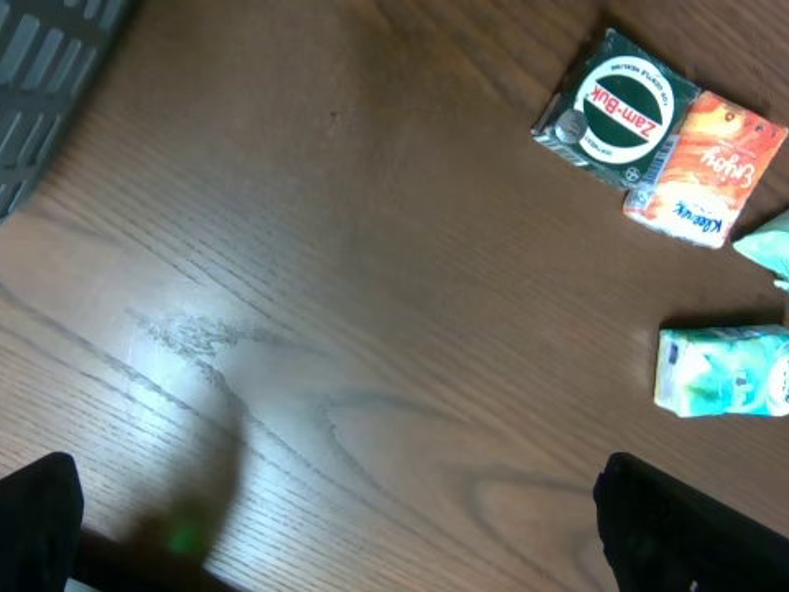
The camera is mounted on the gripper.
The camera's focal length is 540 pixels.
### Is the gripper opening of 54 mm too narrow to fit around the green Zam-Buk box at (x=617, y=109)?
Yes

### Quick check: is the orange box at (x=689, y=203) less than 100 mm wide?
Yes

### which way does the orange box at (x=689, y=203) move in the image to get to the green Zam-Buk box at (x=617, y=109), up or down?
Up

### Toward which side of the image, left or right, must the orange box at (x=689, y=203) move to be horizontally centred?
Left

